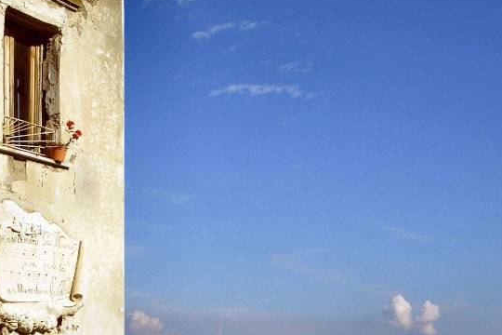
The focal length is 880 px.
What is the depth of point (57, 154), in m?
8.25
